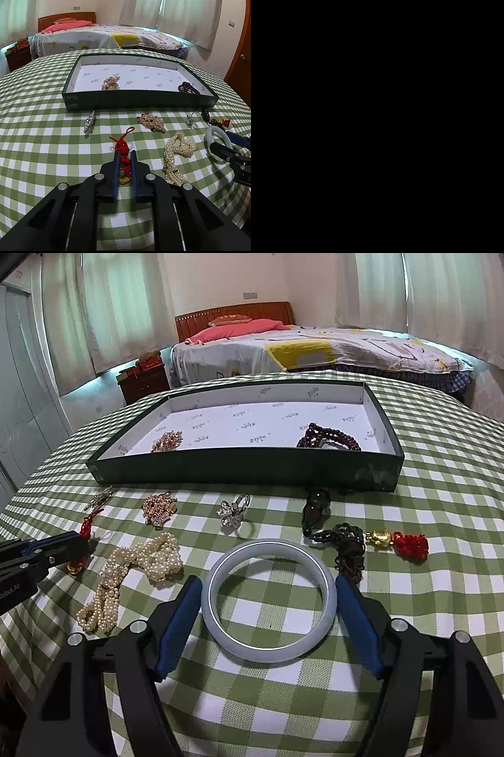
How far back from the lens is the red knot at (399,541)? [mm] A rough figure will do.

124 millimeters

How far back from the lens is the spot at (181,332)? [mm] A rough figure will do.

1877 millimeters

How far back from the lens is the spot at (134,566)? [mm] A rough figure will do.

153 millimeters

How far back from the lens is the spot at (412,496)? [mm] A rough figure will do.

159 millimeters

